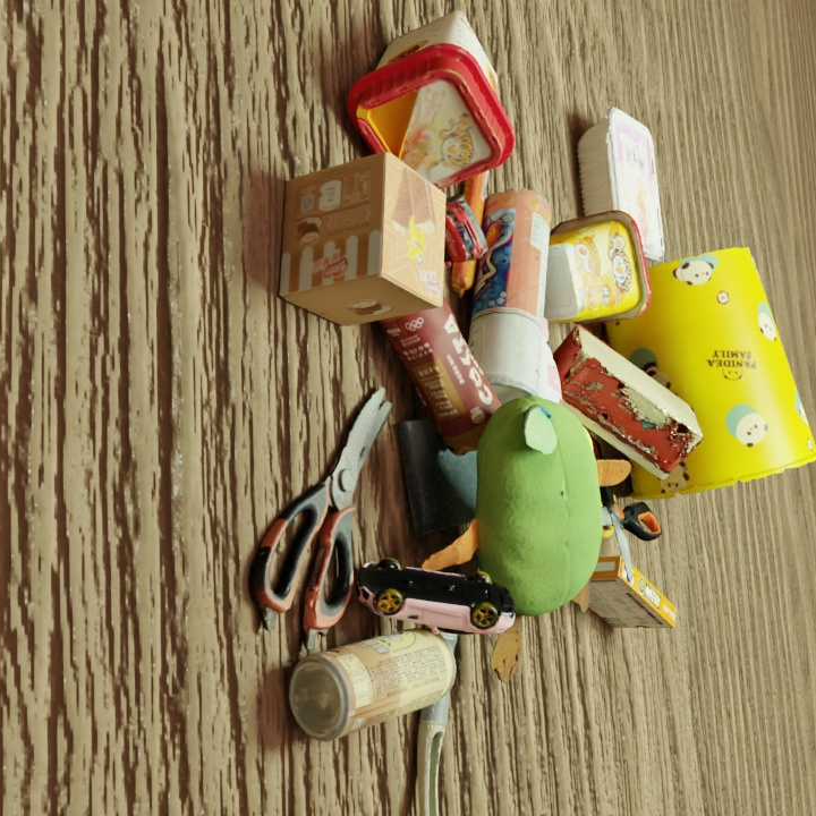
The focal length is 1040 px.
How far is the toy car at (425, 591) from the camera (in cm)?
78.0
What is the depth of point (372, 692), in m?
0.71
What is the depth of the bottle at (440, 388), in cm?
85.4
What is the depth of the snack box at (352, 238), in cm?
76.7
